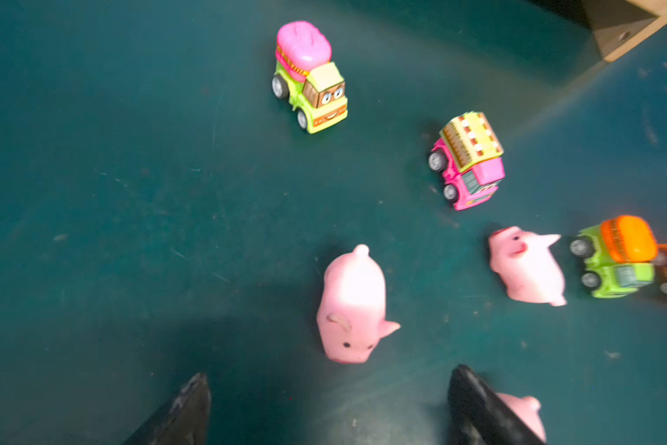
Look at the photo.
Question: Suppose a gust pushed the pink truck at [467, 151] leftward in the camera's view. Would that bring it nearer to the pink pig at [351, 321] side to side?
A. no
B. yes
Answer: B. yes

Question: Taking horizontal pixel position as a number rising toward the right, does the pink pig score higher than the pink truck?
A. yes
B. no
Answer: B. no

